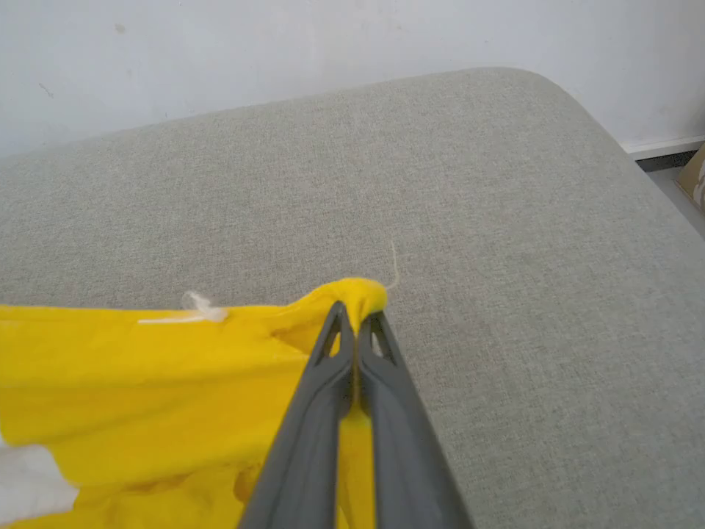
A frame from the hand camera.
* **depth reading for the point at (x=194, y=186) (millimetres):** 282
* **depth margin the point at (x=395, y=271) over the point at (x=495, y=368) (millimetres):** 34
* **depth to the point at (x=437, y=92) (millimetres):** 343
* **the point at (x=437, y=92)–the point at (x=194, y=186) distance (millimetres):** 237
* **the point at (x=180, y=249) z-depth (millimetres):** 243
